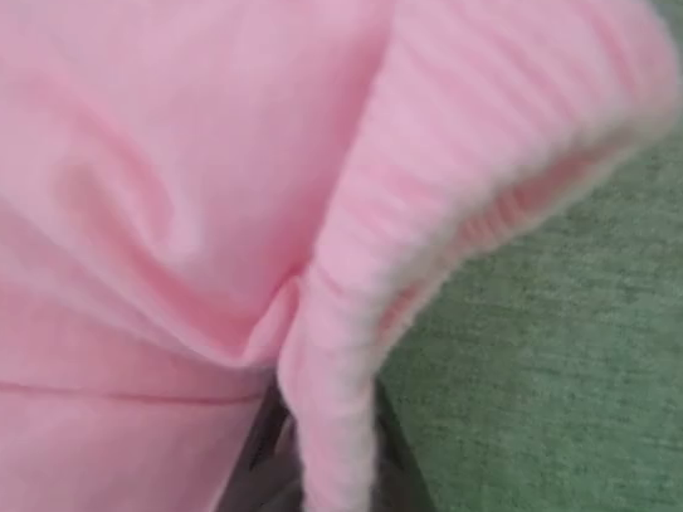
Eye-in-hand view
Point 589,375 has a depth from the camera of 9.2 centimetres.
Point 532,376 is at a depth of 9.3 centimetres.
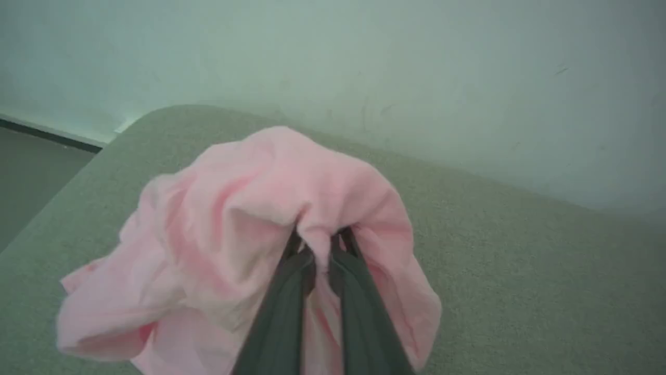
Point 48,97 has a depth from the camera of 68.6 centimetres.
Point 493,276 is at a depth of 24.0 centimetres.
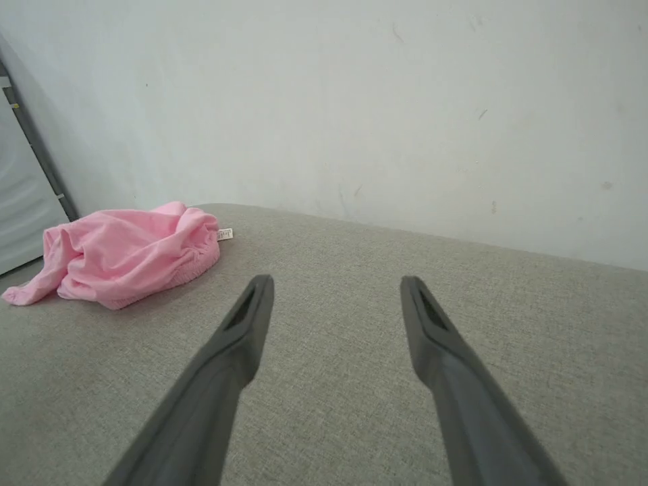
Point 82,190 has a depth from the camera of 141.0 centimetres.
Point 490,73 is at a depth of 39.0 centimetres.
